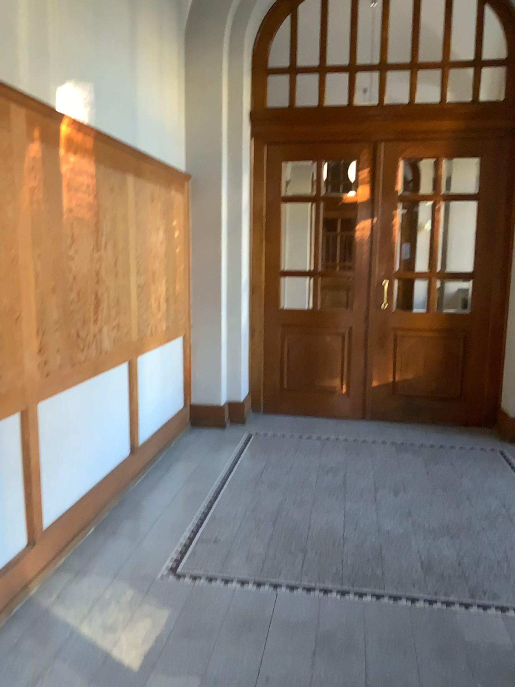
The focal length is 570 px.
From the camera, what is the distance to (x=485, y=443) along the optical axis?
4859mm

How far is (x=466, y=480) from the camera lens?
13.3ft

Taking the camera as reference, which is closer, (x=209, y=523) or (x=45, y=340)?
(x=45, y=340)

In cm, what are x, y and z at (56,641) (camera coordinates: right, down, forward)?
(-81, 124, 231)

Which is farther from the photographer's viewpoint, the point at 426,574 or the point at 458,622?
the point at 426,574

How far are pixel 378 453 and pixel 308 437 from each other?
0.67 metres

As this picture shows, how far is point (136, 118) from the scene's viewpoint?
12.7 ft

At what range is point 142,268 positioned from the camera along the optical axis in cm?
398

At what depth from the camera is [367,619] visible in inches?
98.0

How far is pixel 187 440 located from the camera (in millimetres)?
4938

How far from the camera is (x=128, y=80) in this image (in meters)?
3.70

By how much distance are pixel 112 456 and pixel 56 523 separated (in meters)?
0.77

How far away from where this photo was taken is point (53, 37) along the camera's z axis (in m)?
2.76

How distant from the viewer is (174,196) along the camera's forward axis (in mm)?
4676

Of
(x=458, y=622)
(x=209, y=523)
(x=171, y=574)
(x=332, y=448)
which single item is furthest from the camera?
(x=332, y=448)

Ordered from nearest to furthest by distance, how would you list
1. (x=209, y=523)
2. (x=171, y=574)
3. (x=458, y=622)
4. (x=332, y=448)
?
(x=458, y=622) → (x=171, y=574) → (x=209, y=523) → (x=332, y=448)

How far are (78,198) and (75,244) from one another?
24cm

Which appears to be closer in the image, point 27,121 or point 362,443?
point 27,121

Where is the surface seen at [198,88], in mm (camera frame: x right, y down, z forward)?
(-497, -2120, 4902)

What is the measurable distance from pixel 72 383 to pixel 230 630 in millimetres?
1452

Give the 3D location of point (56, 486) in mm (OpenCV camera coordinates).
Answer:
(-1022, 765, 2920)

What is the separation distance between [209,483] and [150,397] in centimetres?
80

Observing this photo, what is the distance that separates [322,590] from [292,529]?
2.08 feet
